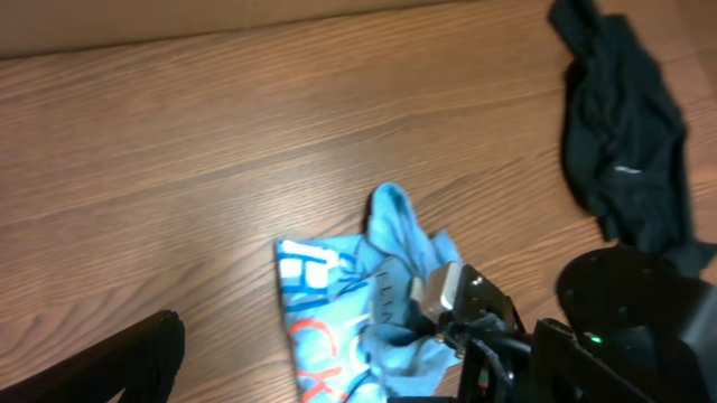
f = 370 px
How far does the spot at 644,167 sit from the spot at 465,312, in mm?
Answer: 517 millimetres
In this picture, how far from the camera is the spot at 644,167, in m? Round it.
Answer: 0.57 metres
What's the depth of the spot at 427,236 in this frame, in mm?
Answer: 431 millimetres
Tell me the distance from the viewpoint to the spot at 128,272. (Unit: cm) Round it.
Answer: 36 centimetres
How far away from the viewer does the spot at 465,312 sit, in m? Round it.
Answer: 0.24 metres
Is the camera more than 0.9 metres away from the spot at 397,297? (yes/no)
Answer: no
